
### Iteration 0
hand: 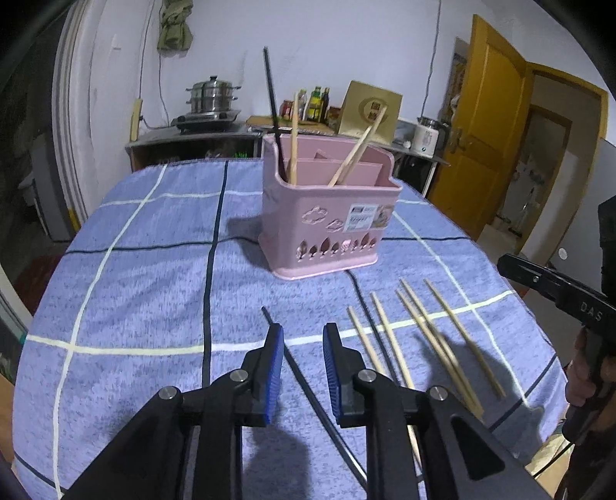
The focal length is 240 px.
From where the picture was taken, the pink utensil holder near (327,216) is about 0.230 m away.
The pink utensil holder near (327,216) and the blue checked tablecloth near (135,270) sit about 0.233 m from each other.
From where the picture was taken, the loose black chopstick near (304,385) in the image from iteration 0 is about 0.176 m away.

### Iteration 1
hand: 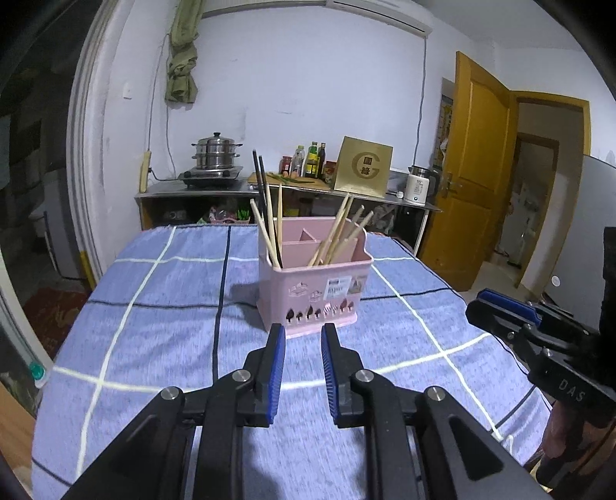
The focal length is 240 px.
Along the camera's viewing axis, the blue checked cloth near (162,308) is 0.326 m out.
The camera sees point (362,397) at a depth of 0.070 m.
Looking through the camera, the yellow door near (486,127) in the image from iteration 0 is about 1.046 m away.
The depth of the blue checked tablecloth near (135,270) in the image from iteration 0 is 0.232 m.
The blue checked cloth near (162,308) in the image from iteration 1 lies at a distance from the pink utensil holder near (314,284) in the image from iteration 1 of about 0.246 m.
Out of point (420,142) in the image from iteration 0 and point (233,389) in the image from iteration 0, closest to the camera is point (233,389) in the image from iteration 0.
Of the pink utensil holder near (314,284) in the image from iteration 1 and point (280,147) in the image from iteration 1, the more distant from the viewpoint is point (280,147) in the image from iteration 1.
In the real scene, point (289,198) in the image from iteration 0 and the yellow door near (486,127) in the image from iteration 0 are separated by 1.769 m, point to point.
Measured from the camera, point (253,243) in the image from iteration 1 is 0.560 m away.
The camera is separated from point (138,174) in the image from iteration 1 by 0.980 m.
